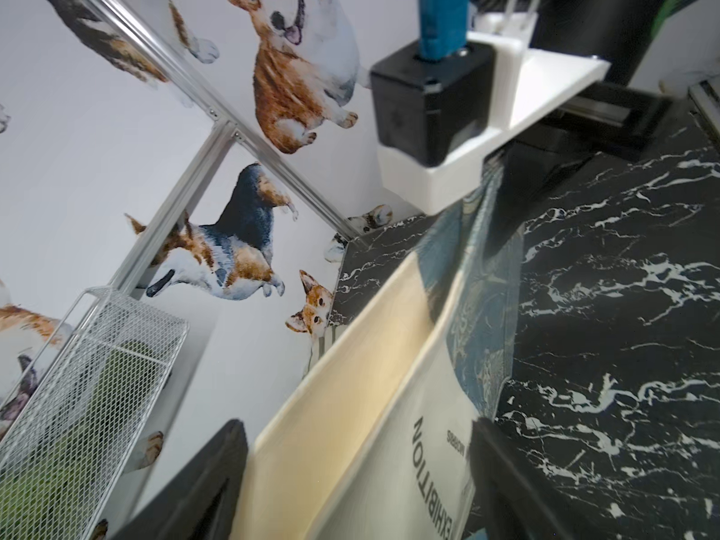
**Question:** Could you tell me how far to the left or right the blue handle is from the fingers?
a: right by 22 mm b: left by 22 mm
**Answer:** a

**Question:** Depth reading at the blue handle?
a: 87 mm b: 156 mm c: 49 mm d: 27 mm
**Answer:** a

